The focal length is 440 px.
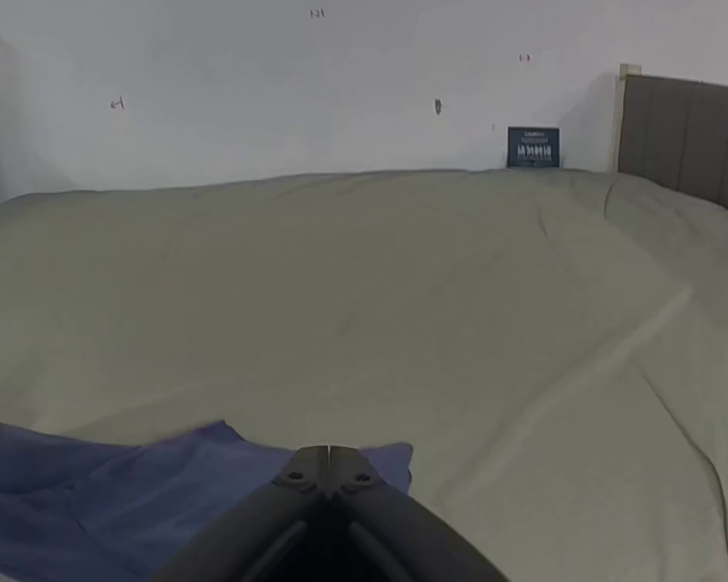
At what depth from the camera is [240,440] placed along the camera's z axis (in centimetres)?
34.6

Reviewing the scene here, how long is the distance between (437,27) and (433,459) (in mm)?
1167

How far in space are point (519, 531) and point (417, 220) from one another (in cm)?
61.5

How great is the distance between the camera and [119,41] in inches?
40.77

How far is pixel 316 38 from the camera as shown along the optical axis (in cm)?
108.6

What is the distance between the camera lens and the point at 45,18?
0.962 metres

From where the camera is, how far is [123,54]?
3.464 feet

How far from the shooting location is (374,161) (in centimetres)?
125.8

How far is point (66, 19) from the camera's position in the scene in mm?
977

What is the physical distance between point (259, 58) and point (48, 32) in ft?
2.421

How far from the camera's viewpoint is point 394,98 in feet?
3.866

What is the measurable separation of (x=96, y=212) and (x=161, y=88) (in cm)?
45.5

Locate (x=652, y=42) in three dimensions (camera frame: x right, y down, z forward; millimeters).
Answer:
(979, -796, 1100)

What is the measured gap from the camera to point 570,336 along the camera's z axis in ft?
1.535

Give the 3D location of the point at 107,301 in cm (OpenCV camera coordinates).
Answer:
(-35.9, 1.9, 54.8)

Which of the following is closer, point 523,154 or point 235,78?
point 235,78

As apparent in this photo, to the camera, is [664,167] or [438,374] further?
[664,167]

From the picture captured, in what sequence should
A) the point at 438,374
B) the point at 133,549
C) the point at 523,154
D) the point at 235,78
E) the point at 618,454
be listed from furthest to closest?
the point at 523,154 → the point at 235,78 → the point at 438,374 → the point at 618,454 → the point at 133,549

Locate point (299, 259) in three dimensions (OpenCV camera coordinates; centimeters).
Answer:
(-9.8, -4.7, 66.0)

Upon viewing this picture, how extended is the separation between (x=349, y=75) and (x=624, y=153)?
85.2cm

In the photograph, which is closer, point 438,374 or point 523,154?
point 438,374

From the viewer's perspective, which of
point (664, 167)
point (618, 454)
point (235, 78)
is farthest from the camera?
point (235, 78)

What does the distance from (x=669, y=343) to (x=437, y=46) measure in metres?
1.027
